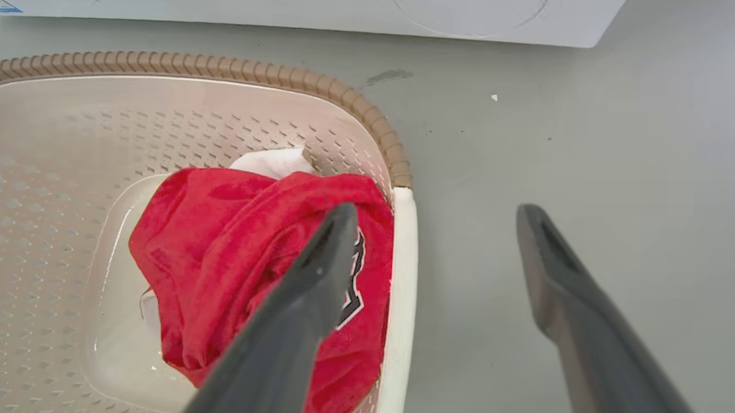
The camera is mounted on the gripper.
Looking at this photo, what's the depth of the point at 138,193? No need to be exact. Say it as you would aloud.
Three hundred eighty-seven millimetres
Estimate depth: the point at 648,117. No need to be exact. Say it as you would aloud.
Three hundred twenty-four millimetres
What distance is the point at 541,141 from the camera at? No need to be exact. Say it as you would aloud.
Three hundred thirty-seven millimetres
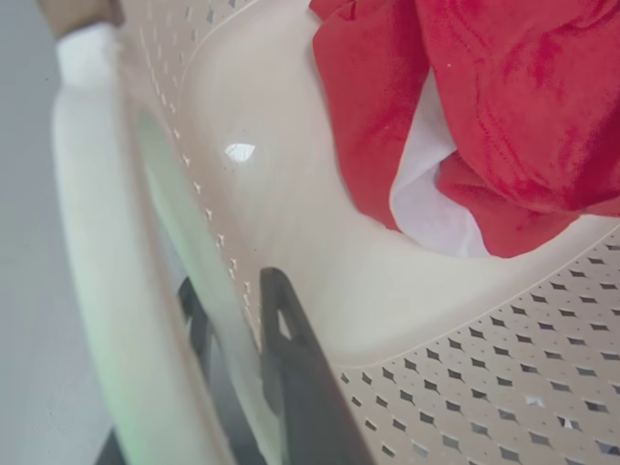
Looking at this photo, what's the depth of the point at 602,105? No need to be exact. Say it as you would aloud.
Two hundred sixteen millimetres
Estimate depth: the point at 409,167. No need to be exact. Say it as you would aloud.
Two hundred thirty-two millimetres
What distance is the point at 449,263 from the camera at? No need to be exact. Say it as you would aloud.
Two hundred seventy-two millimetres
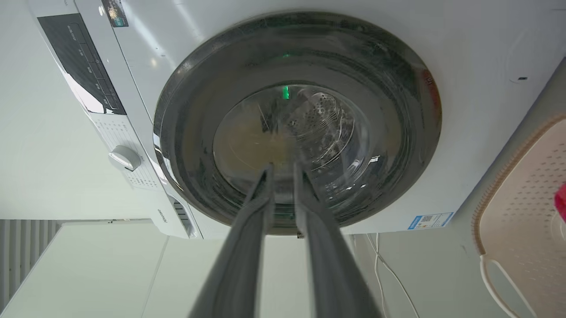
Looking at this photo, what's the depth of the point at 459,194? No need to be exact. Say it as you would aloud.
Five hundred forty-four millimetres
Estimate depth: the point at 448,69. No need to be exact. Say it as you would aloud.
Three hundred forty-five millimetres
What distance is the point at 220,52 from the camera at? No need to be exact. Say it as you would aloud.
Two hundred seventy-nine millimetres
